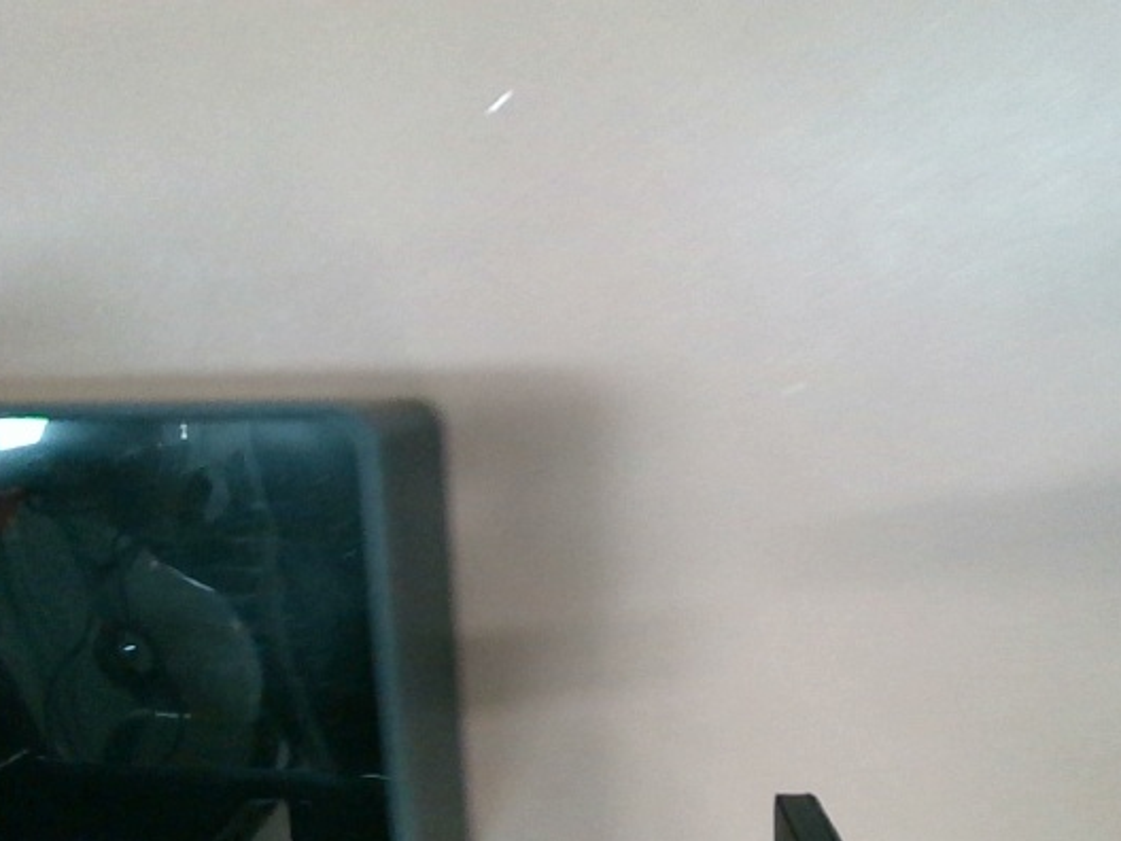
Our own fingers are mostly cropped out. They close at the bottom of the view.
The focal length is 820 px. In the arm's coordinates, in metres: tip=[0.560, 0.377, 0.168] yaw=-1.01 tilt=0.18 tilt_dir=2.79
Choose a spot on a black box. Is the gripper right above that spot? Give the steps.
Black box: at (181, 610)
Spot straight below the gripper: (618, 565)
Offset right in the picture ≈ -0.179 m
Offset up in the picture ≈ -0.018 m
Picture right, in the arm's axes = (cos(yaw), sin(yaw)) = (cos(-1.01), sin(-1.01)) = (0.532, -0.847)
Picture up, in the arm's axes = (-sin(yaw), cos(yaw)) = (0.847, 0.532)
Move = offset right * picture right + offset up * picture up = -0.179 * (0.532, -0.847) + (-0.018) * (0.847, 0.532) = (-0.110, 0.142) m
New position = tip + move = (0.560, 0.377) + (-0.110, 0.142) = (0.450, 0.519) m
Length of the move = sqrt((-0.110)^2 + 0.142^2) = 0.180 m
Lined up (within 0.02 m)? 0.180 >= 0.02, so no
